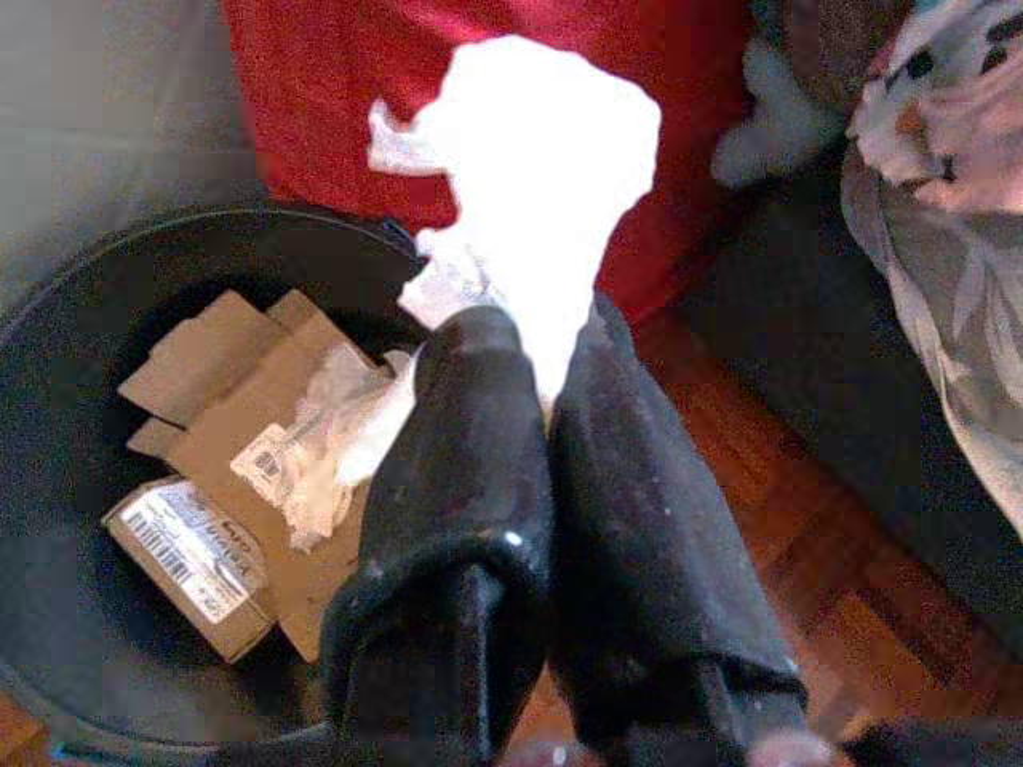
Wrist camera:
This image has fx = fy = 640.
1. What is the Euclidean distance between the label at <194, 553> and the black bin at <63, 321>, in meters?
roughly 0.16m
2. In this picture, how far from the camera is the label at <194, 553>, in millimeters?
roughly 410mm
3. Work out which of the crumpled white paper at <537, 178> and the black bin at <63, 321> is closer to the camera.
the crumpled white paper
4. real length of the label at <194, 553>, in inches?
roughly 4in
